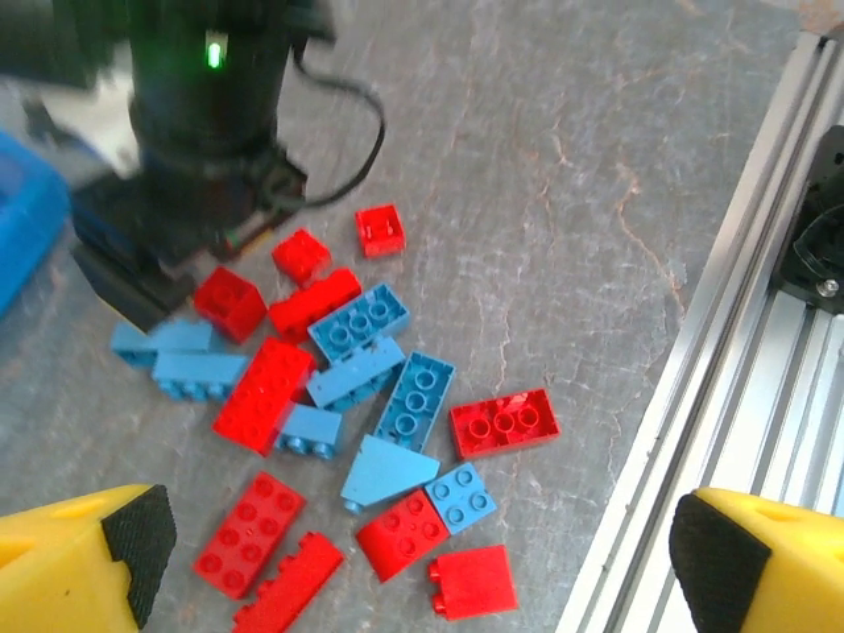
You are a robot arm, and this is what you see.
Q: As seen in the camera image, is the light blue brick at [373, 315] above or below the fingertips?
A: The light blue brick at [373, 315] appears above the fingertips in the camera image.
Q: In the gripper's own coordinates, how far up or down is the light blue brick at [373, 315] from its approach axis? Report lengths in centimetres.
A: Go 8.5 centimetres down.
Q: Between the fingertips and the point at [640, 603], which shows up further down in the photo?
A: In the photo, the point at [640, 603] appears further down.
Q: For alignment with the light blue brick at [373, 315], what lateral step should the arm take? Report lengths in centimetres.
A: Maybe 3.4 centimetres left.
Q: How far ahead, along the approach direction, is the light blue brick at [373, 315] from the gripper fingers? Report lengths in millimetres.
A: Approx. 259 millimetres.
